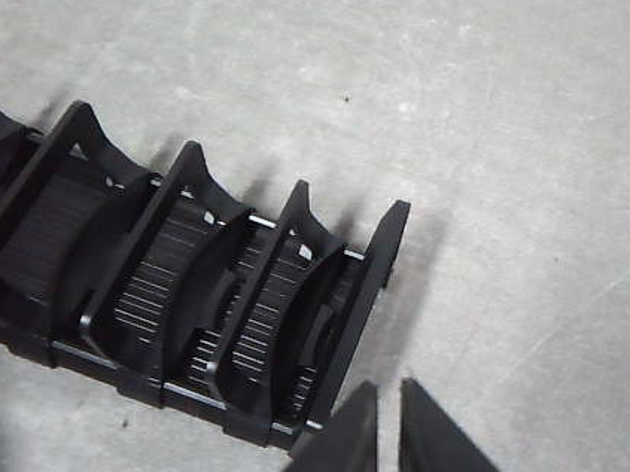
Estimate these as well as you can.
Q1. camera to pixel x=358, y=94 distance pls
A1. about 44.8 centimeters

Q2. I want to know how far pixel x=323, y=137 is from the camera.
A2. about 43.1 centimeters

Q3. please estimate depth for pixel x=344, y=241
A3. about 36.8 centimeters

